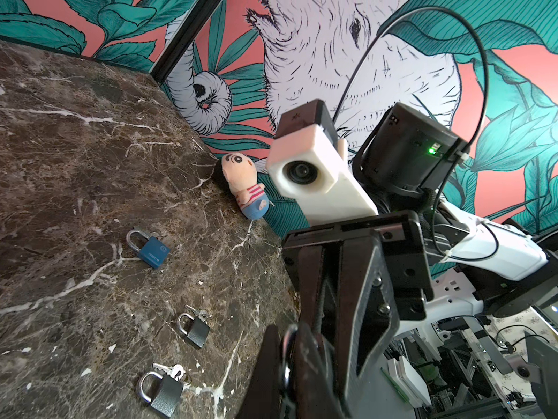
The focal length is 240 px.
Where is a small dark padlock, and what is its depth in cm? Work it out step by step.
Position in the image: (164, 402)
Edges: (138, 381), (178, 402)
Span in pixels = √((178 − 138)² + (402 − 381)²) = 45 px
Real span ≈ 5.1 cm
Depth = focal length × real span ÷ span in pixels = 240 × 5.1 ÷ 45 = 27.2 cm
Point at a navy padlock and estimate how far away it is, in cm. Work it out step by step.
Position in the image: (154, 252)
Edges: (127, 233), (164, 260)
Span in pixels = √((164 − 127)² + (260 − 233)²) = 46 px
Real span ≈ 6.6 cm
Depth = focal length × real span ÷ span in pixels = 240 × 6.6 ÷ 46 = 34.4 cm
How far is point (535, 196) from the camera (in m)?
0.601
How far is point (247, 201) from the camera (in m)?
0.585
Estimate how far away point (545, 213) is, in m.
0.610
